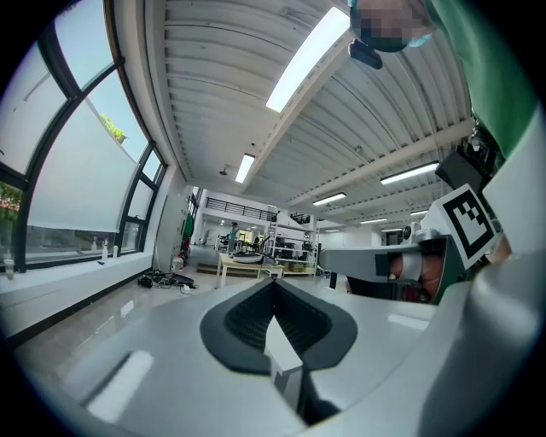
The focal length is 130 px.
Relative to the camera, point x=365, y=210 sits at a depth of 4.6 meters.
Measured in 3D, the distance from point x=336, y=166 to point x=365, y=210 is 3.3 meters.
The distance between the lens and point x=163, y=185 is 2.5 meters.
